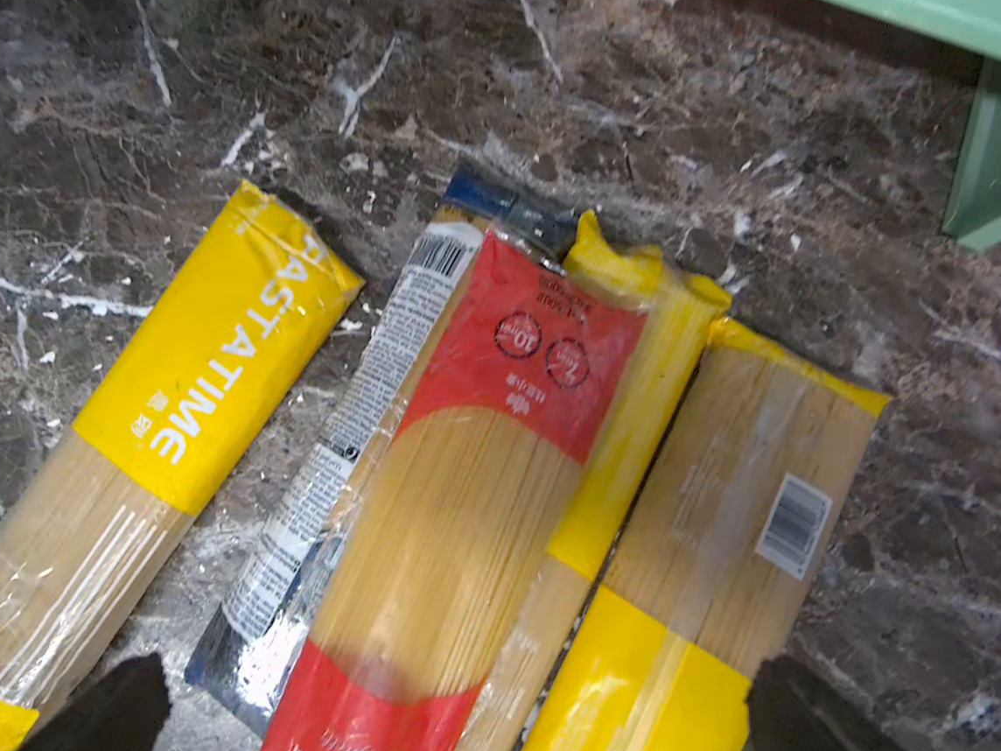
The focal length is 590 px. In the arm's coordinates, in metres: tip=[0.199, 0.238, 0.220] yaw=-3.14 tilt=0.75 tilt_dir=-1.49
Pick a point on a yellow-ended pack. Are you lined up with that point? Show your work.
Yellow-ended pack: pixel (27, 622)
Spot straight below the gripper: (474, 596)
Error right in the image ~ -0.201 m
Error up in the image ~ -0.014 m
Image right, in the arm's axes = (cos(yaw), sin(yaw)) = (cos(-3.14), sin(-3.14)) = (-1.000, -0.002)
Image up, in the arm's axes = (-sin(yaw), cos(yaw)) = (0.002, -1.000)
Move = error right * image right + error up * image up = -0.201 * (-1.000, -0.002) + (-0.014) * (0.002, -1.000) = (0.201, 0.014) m
Goal = tip + move = (0.199, 0.238) + (0.201, 0.014) = (0.400, 0.252) m
Distance to move = sqrt(0.201**2 + 0.014**2) = 0.201 m
Lined up (within 0.02 m)? 0.201 >= 0.02, so no
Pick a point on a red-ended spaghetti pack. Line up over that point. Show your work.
Red-ended spaghetti pack: pixel (465, 494)
Spot straight below the gripper: (474, 596)
Error right in the image ~ -0.003 m
Error up in the image ~ 0.037 m
Image right, in the arm's axes = (cos(yaw), sin(yaw)) = (cos(-3.14), sin(-3.14)) = (-1.000, -0.002)
Image up, in the arm's axes = (-sin(yaw), cos(yaw)) = (0.002, -1.000)
Move = error right * image right + error up * image up = -0.003 * (-1.000, -0.002) + 0.037 * (0.002, -1.000) = (0.003, -0.037) m
Goal = tip + move = (0.199, 0.238) + (0.003, -0.037) = (0.202, 0.201) m
Distance to move = sqrt(0.003**2 + (-0.037)**2) = 0.037 m
Already lined up (within 0.02 m)? 0.037 >= 0.02, so no
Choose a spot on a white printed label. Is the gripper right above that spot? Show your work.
White printed label: pixel (447, 247)
Spot straight below the gripper: (474, 596)
Error right in the image ~ -0.013 m
Error up in the image ~ 0.154 m
Image right, in the arm's axes = (cos(yaw), sin(yaw)) = (cos(-3.14), sin(-3.14)) = (-1.000, -0.002)
Image up, in the arm's axes = (-sin(yaw), cos(yaw)) = (0.002, -1.000)
Move = error right * image right + error up * image up = -0.013 * (-1.000, -0.002) + 0.154 * (0.002, -1.000) = (0.013, -0.154) m
Goal = tip + move = (0.199, 0.238) + (0.013, -0.154) = (0.212, 0.084) m
Distance to move = sqrt(0.013**2 + (-0.154)**2) = 0.155 m
Lined up (within 0.02 m)? 0.155 >= 0.02, so no
